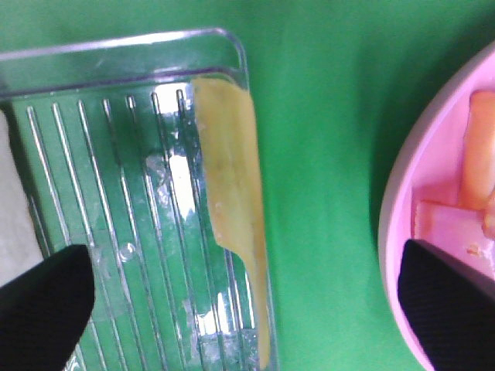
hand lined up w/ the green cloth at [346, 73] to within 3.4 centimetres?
No.
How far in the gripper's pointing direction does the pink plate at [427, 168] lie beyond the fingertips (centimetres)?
6.9 centimetres.
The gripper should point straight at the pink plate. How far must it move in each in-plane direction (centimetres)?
8.8 centimetres right / 0.7 centimetres up.
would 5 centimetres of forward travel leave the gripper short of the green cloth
Yes.
